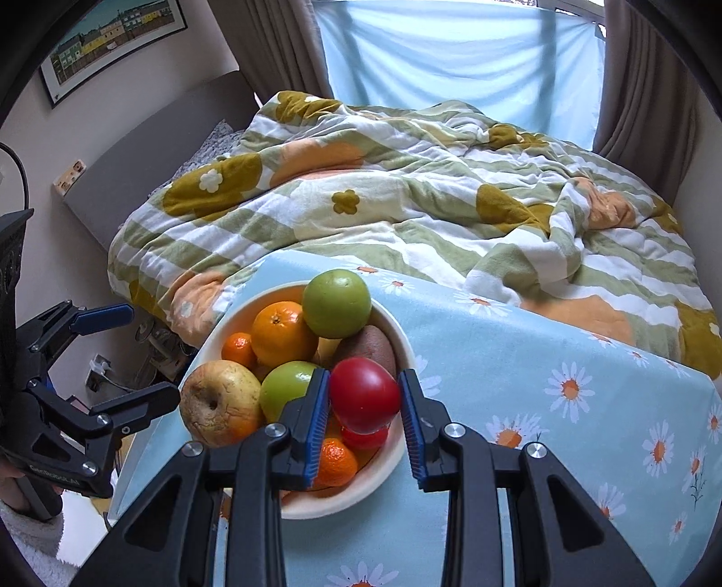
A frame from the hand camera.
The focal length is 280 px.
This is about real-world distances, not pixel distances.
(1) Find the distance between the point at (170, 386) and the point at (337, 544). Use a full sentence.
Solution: The actual distance between the point at (170, 386) and the point at (337, 544) is close to 16.9 centimetres.
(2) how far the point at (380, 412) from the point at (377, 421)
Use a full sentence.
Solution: The segment joining the point at (380, 412) and the point at (377, 421) has a length of 0.5 centimetres.
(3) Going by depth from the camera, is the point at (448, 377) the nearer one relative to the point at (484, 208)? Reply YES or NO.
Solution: YES
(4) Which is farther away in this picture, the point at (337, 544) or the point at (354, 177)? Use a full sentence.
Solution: Of the point at (337, 544) and the point at (354, 177), the more distant from the viewpoint is the point at (354, 177).
